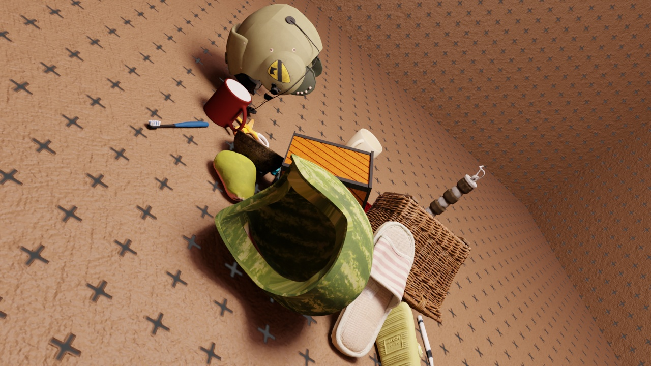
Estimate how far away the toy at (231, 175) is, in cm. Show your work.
Endpoints: (235, 151), (235, 200)
Real span ≈ 9.5 cm
Apparent span = 200 - 151 = 49 px
Focal length ≈ 470 px
Distance from the camera = focal length * real span / apparent span = 470 * 9.5 / 49 = 91.1 cm
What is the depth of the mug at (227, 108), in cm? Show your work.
Endpoints: (245, 88), (215, 124)
Real span ≈ 10.4 cm
Apparent span = sqrt((245 - 215)^2 + (124 - 88)^2) = 47 px
Distance from the camera = focal length * real span / apparent span = 470 * 10.4 / 47 = 104.0 cm
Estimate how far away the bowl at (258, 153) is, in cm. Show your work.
Endpoints: (234, 136), (280, 166)
Real span ≈ 11.8 cm
Apparent span = sqrt((280 - 234)^2 + (166 - 136)^2) = 55 px
Distance from the camera = focal length * real span / apparent span = 470 * 11.8 / 55 = 100.8 cm
